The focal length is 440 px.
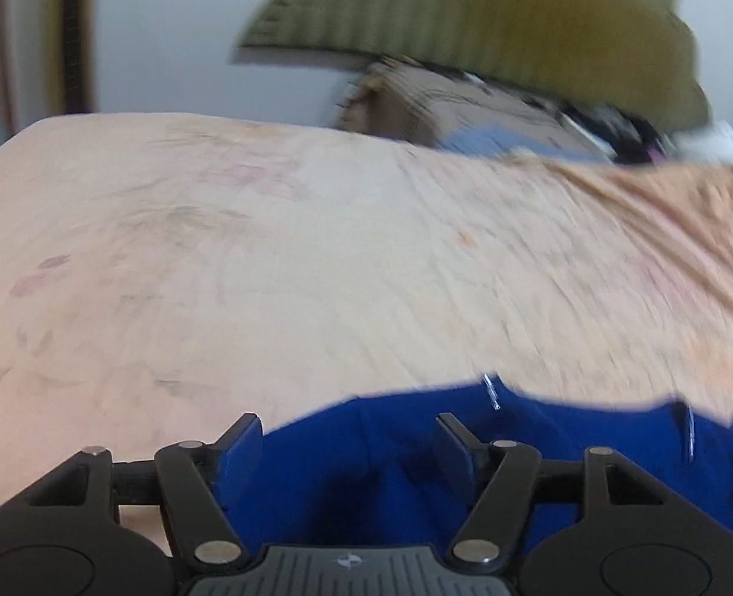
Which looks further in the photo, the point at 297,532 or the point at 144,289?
the point at 144,289

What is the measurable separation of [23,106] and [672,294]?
1579mm

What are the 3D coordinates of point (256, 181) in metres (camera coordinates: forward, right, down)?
(0.395, -0.102, -0.110)

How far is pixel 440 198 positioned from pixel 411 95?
24.24 inches

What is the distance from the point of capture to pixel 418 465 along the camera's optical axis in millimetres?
209

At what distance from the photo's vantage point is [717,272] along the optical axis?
17.35 inches

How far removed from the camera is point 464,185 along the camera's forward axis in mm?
480

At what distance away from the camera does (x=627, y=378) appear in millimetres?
298

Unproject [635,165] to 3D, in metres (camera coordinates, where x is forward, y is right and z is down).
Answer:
(0.890, 0.654, -0.326)

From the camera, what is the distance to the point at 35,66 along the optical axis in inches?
34.19

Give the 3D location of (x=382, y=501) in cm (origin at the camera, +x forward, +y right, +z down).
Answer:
(19.0, 0.8, 9.5)

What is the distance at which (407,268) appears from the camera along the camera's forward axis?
338mm

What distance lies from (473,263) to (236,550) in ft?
1.084

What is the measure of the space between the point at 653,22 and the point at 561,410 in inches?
67.94

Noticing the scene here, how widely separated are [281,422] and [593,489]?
0.562 feet

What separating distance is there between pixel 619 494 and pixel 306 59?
1280 mm

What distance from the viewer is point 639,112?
4.696 feet

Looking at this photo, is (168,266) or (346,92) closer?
(168,266)

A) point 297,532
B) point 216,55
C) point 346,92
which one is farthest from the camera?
point 346,92

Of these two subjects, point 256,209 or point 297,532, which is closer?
point 297,532

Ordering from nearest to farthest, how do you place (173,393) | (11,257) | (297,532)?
1. (297,532)
2. (173,393)
3. (11,257)

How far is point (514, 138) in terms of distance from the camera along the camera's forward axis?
0.786 metres

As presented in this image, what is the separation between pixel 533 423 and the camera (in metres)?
0.245
